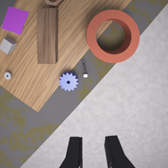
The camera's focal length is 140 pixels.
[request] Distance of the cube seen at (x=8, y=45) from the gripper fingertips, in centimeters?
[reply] Approx. 29.2 cm.
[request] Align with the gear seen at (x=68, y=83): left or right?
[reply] Left.
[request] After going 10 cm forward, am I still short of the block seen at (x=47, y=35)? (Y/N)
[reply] Y.
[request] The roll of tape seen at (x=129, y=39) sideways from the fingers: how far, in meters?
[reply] Right 0.093 m.
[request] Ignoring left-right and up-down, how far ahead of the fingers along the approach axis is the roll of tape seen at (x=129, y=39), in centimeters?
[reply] Approx. 21.0 cm.
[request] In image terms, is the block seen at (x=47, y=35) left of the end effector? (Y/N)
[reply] Y.
